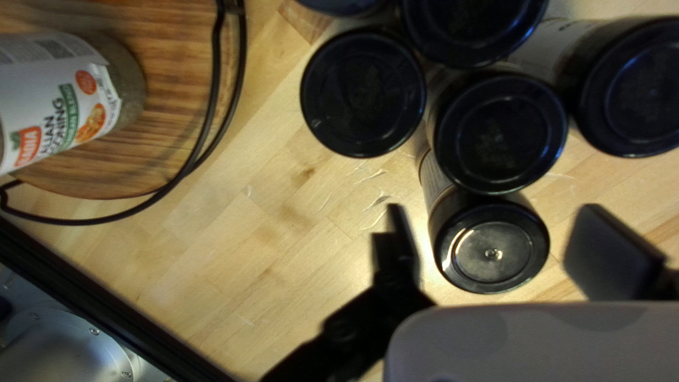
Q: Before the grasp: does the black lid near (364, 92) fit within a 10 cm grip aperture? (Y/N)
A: Y
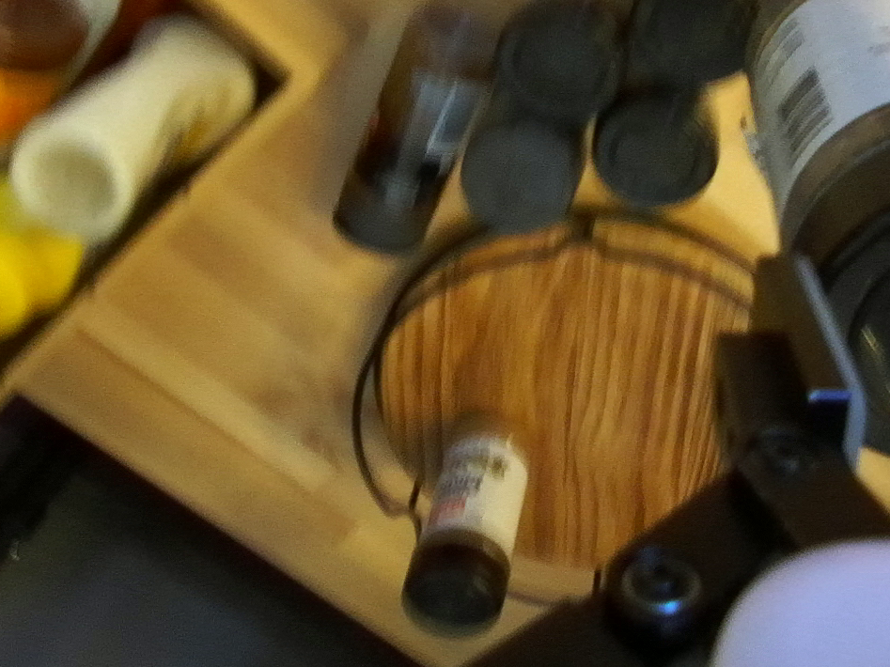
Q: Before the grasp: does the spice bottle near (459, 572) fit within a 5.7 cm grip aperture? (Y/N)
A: Y
